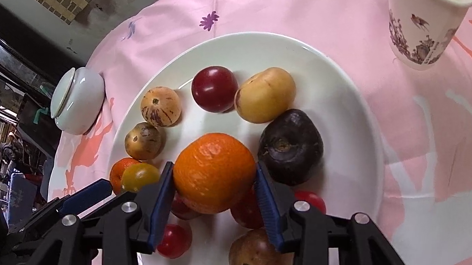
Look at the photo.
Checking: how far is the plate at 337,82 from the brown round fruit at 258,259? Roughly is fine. 5 inches
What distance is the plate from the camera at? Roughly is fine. 5 inches
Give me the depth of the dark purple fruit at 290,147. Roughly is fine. 5 inches
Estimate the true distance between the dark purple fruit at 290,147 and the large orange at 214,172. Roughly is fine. 2 inches
